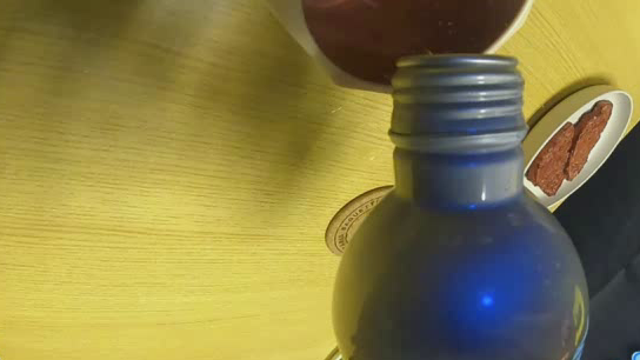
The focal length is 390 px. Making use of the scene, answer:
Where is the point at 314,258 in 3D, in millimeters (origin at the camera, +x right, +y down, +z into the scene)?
(-7, 83, 359)

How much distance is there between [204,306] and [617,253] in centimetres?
67.7

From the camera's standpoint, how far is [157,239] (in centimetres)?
27.4

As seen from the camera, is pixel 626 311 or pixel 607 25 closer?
pixel 607 25

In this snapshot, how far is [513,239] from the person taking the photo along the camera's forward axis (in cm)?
6.8

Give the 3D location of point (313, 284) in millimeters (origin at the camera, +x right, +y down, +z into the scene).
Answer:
(-11, 119, 382)

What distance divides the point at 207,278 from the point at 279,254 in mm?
70

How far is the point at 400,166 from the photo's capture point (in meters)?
0.081

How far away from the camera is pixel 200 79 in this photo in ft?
0.712

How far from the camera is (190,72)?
0.693ft

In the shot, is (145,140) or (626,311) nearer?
(145,140)

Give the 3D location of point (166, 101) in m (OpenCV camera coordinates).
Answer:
(-0.097, -0.054, 0.217)

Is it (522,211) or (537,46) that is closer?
(522,211)

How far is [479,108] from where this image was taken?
0.069 metres

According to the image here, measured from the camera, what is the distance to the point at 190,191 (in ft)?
0.862

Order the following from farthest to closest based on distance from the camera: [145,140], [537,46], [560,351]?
[537,46], [145,140], [560,351]

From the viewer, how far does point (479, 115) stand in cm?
6.9

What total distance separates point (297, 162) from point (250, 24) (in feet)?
0.397

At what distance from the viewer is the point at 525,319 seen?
62 millimetres

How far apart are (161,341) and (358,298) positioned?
35.2 cm

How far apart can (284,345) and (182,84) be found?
14.37 inches

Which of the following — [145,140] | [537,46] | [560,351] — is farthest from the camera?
[537,46]

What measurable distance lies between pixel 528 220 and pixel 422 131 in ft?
0.102
